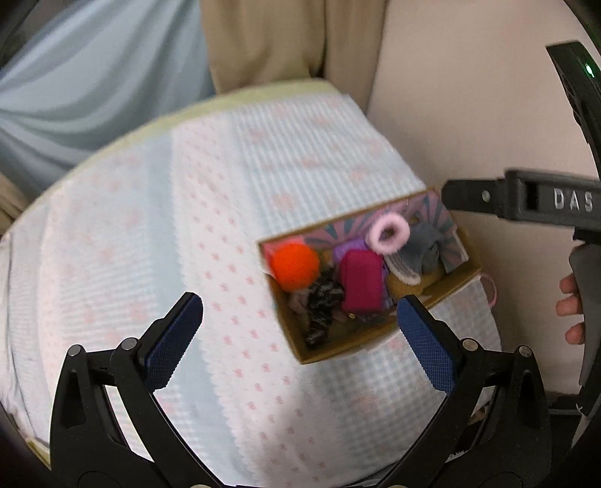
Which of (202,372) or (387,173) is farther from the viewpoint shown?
(387,173)

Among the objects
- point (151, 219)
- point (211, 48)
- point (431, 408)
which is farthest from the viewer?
point (211, 48)

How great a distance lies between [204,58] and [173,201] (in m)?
0.525

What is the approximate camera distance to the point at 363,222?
11.33 inches

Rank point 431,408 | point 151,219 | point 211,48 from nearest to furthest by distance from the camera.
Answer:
1. point 431,408
2. point 151,219
3. point 211,48

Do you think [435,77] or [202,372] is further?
[435,77]

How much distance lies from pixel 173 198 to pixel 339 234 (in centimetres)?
28.7

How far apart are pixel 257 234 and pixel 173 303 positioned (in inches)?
6.47

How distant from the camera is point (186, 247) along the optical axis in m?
0.326

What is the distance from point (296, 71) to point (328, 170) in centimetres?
43.6

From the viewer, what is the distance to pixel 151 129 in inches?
17.00

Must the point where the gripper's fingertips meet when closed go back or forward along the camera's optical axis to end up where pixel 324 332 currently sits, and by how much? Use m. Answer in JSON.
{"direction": "forward", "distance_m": 0.126}

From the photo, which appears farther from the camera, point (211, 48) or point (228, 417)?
point (211, 48)

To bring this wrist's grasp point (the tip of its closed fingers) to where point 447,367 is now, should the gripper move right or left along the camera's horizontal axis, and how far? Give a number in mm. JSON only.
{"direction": "right", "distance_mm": 51}

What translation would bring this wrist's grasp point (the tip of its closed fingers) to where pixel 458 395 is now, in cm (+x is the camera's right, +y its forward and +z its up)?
(4.5, -9.0, -1.0)

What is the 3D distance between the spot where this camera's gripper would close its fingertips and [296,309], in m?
0.154

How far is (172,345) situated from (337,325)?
23.4 centimetres

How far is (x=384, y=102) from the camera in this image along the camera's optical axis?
63.2cm

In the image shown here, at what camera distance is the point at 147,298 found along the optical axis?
0.292 metres

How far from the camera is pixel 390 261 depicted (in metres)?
0.287

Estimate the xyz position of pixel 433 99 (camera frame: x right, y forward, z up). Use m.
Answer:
(0.348, 0.441, 0.353)

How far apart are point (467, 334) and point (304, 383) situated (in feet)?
0.846

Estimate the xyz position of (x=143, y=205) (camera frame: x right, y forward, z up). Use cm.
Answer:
(-28.7, 35.4, 5.8)

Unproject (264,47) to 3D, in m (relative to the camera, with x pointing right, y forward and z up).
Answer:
(-0.100, 0.500, 0.550)

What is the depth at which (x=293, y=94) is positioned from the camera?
0.469 m

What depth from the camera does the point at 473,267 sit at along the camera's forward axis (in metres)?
0.262

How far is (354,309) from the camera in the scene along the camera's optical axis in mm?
244
